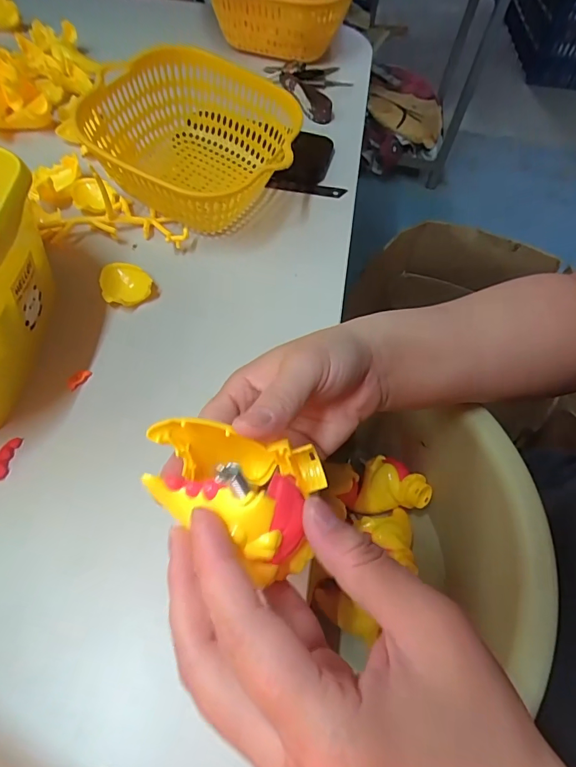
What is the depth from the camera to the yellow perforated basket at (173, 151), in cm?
39.9
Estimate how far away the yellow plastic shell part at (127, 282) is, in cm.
36.3
